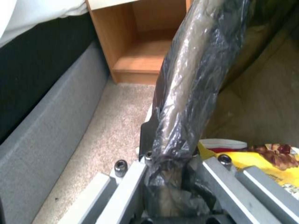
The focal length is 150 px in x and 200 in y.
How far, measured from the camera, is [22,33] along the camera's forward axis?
0.424 meters

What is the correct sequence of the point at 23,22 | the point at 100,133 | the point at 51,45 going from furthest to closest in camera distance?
1. the point at 100,133
2. the point at 51,45
3. the point at 23,22

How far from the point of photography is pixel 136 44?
876mm

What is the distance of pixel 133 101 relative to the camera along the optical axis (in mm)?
726

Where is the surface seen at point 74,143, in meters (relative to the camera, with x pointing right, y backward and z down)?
(-0.311, -0.628, 0.095)

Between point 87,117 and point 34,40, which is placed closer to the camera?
point 34,40

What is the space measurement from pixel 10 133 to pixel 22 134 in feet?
0.092

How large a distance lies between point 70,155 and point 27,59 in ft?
0.993

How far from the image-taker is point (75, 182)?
55.3 centimetres

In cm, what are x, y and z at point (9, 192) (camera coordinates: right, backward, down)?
(-39.8, -42.9, 16.8)

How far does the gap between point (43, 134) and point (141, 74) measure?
444 mm

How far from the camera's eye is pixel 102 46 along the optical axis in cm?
71.2

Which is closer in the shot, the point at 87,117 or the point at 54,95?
the point at 54,95

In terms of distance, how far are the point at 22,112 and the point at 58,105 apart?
0.360 ft

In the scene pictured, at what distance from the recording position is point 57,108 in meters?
0.541

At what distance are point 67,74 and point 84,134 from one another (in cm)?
20.6

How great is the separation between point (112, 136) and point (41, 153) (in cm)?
24.4

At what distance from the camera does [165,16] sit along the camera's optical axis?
868mm

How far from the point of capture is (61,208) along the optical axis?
51.1 centimetres

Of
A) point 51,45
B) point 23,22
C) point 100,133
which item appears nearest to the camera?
point 23,22

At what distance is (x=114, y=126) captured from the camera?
0.666 m

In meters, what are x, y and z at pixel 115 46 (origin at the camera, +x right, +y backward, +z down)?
(-0.176, -0.779, -0.254)

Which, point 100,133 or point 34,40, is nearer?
point 34,40
